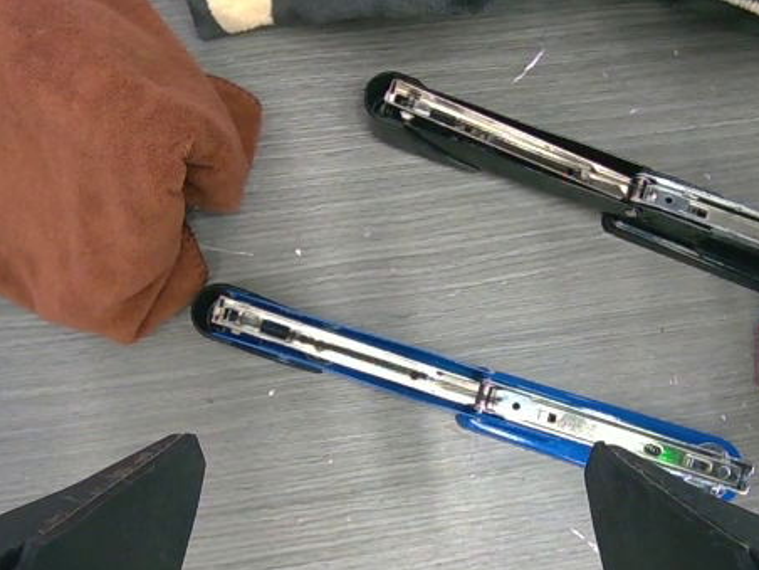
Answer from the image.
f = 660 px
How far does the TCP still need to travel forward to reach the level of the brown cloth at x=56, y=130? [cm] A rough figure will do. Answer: I'd say 15 cm.
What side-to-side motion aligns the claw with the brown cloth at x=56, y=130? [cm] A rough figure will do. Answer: Roughly 13 cm to the left for the brown cloth at x=56, y=130.
